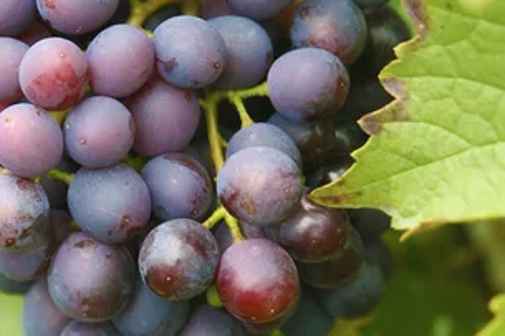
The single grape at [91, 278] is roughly 1.8cm across.
